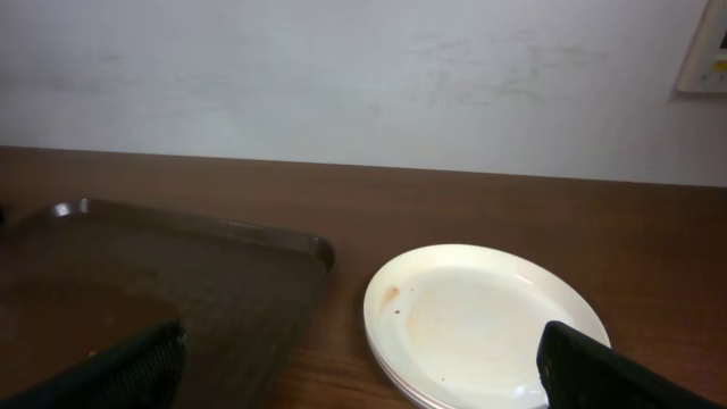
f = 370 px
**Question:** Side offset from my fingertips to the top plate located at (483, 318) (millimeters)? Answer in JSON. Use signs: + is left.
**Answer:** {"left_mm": -105}

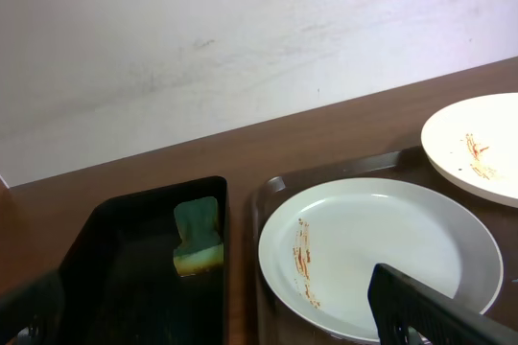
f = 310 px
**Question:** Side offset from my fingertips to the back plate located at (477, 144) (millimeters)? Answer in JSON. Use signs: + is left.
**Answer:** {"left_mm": -294}

